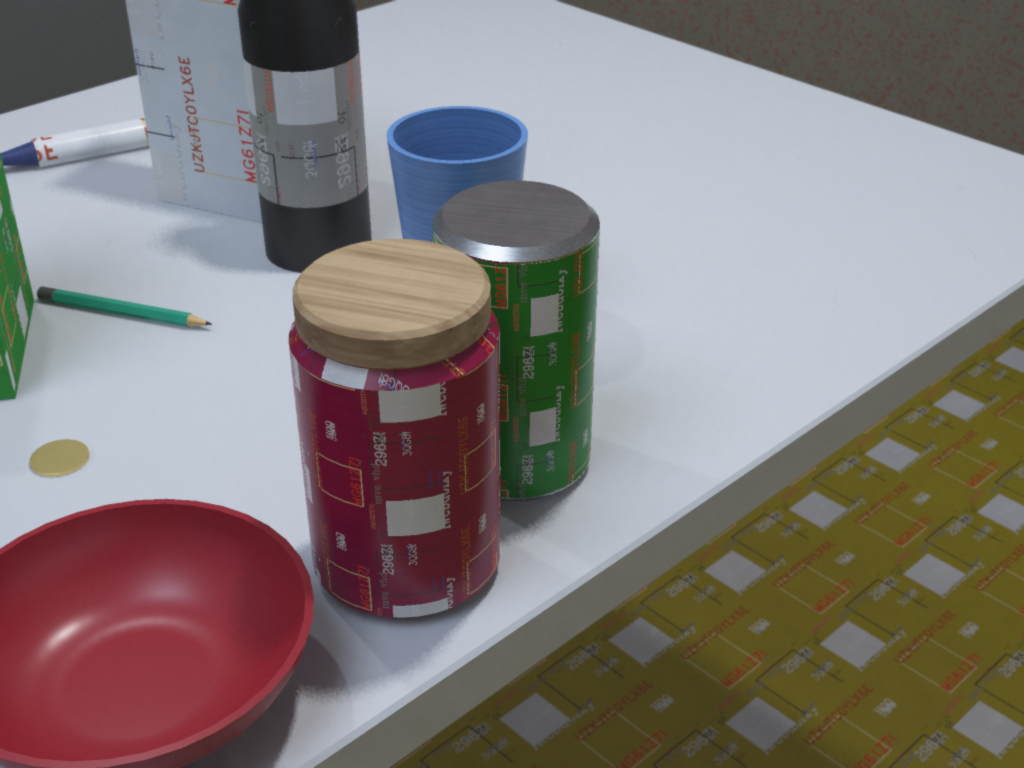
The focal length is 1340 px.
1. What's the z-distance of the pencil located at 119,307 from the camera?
69.4 cm
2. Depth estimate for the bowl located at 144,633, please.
50.1 cm
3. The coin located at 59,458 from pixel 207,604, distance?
13.0 cm
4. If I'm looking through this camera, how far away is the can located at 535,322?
51.8 cm
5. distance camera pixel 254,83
68.3 cm
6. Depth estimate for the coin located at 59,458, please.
59.3 cm
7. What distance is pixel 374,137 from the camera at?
88.6 cm
